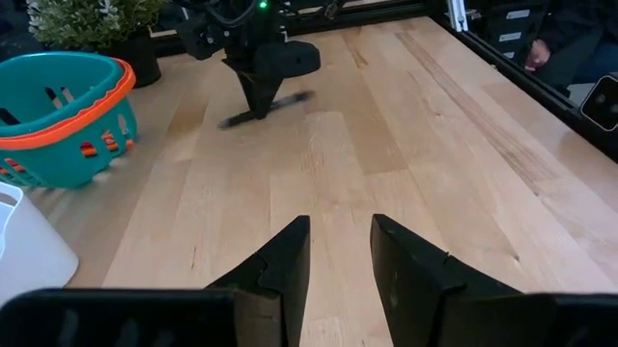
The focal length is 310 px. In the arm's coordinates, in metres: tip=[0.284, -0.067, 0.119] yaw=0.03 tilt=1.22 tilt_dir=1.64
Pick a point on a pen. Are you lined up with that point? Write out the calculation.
Pen: at (291, 100)
Going straight down, the gripper lands: below the image
Offset right in the image ≈ -0.053 m
Offset up in the image ≈ 0.338 m
Image right, in the arm's axes = (cos(yaw), sin(yaw)) = (cos(0.03), sin(0.03)) = (1.000, 0.030)
Image up, in the arm's axes = (-sin(yaw), cos(yaw)) = (-0.030, 1.000)
Move = offset right × image right + offset up × image up = -0.053 × (1.000, 0.030) + 0.338 × (-0.030, 1.000) = (-0.063, 0.336) m
New position = tip + move = (0.284, -0.067) + (-0.063, 0.336) = (0.221, 0.269) m
Distance to move = √((-0.063)² + 0.336²) = 0.342 m
Lined up (within 0.02 m)? 0.342 ≥ 0.02, so no
